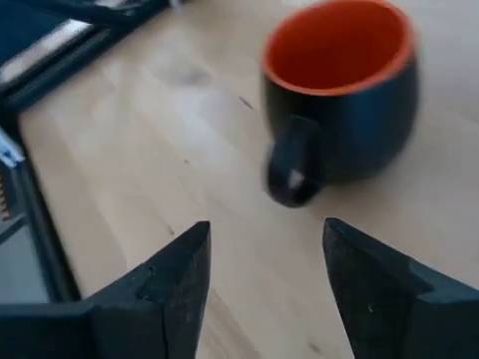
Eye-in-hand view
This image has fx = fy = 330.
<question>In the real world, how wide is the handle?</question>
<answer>about 0.031 meters</answer>
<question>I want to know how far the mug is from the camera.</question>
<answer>about 0.238 meters</answer>
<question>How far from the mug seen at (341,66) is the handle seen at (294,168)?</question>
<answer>about 0.103 meters</answer>
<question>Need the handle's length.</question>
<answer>about 0.054 meters</answer>
